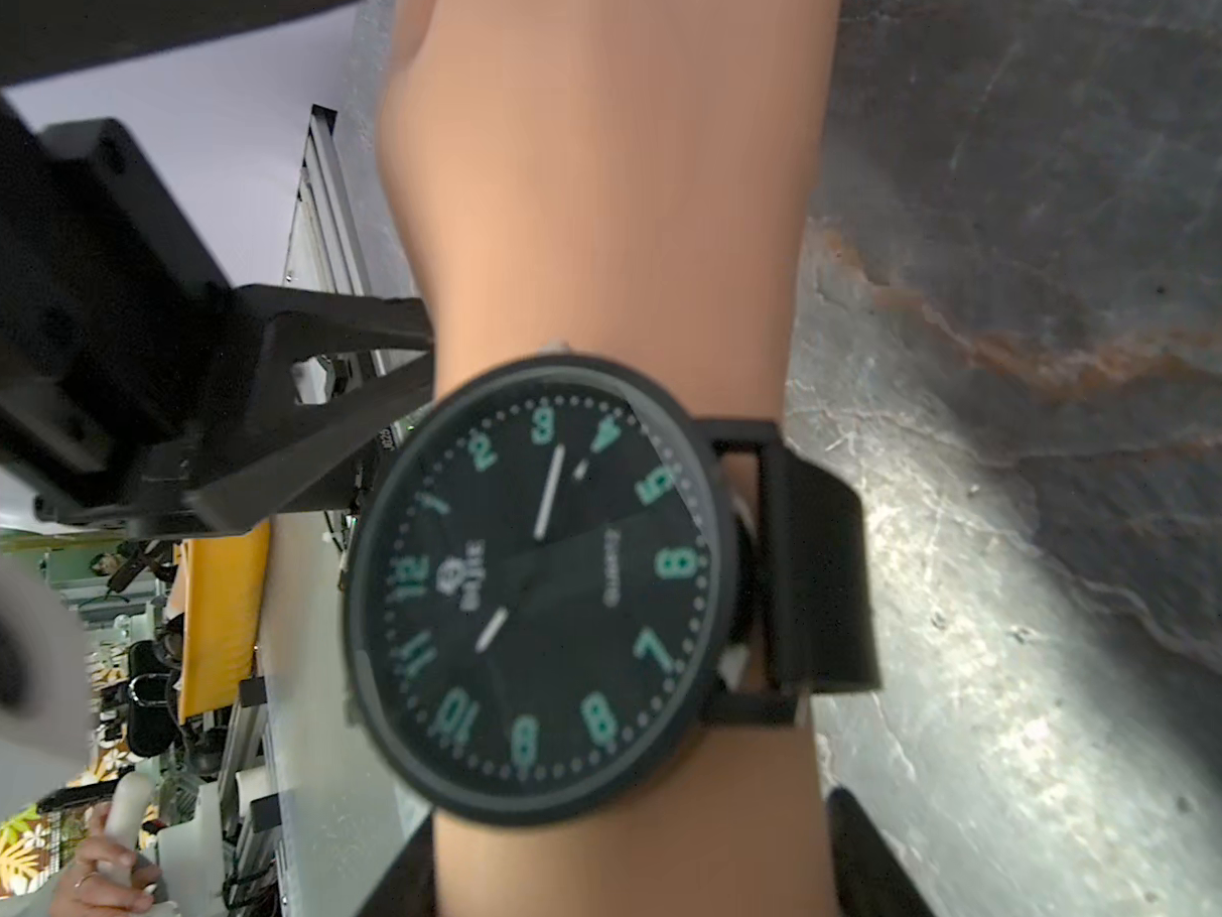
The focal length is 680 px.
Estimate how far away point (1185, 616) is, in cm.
10.1
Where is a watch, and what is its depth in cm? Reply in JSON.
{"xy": [539, 583], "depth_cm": 7.3}
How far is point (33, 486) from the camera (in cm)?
14.0
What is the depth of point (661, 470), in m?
0.072
